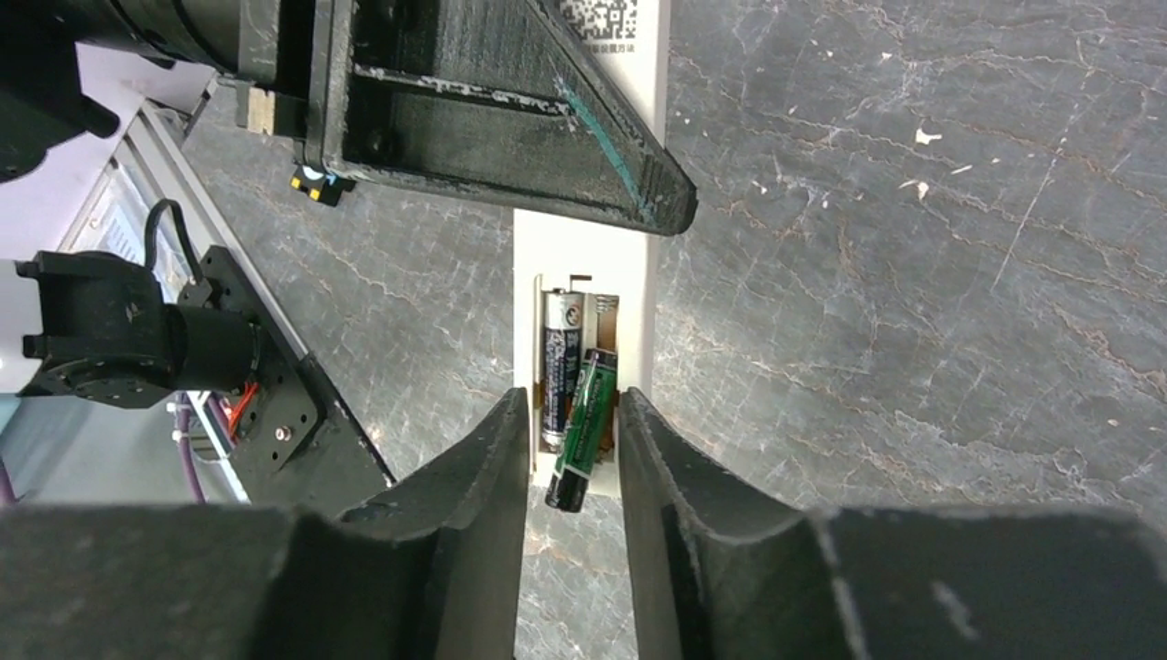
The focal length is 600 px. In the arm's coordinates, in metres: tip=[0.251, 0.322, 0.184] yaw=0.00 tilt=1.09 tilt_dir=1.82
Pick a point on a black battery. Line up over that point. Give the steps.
Black battery: at (558, 365)
Where the gripper would land: (580, 399)
Error right in the picture ≈ -0.006 m
Error up in the picture ≈ 0.009 m
Picture right, in the arm's axes = (cos(yaw), sin(yaw)) = (cos(0.00), sin(0.00)) = (1.000, 0.000)
Picture up, in the arm's axes = (-sin(yaw), cos(yaw)) = (0.000, 1.000)
Move = error right × picture right + error up × picture up = -0.006 × (1.000, 0.000) + 0.009 × (0.000, 1.000) = (-0.006, 0.009) m
Goal = tip + move = (0.251, 0.322) + (-0.006, 0.009) = (0.245, 0.331) m
Length of the move = √((-0.006)² + 0.009²) = 0.011 m
Lined up before the move (within 0.02 m)? 0.011 < 0.02, so yes
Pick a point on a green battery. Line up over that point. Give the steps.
Green battery: at (584, 428)
Where the gripper would land: (580, 399)
Error right in the picture ≈ 0.001 m
Error up in the picture ≈ -0.007 m
Picture right, in the arm's axes = (cos(yaw), sin(yaw)) = (cos(0.00), sin(0.00)) = (1.000, 0.000)
Picture up, in the arm's axes = (-sin(yaw), cos(yaw)) = (0.000, 1.000)
Move = error right × picture right + error up × picture up = 0.001 × (1.000, 0.000) + (-0.007) × (0.000, 1.000) = (0.001, -0.007) m
Goal = tip + move = (0.251, 0.322) + (0.001, -0.007) = (0.252, 0.315) m
Length of the move = √(0.001² + (-0.007)²) = 0.007 m
Lined up before the move (within 0.02 m)? 0.007 < 0.02, so yes
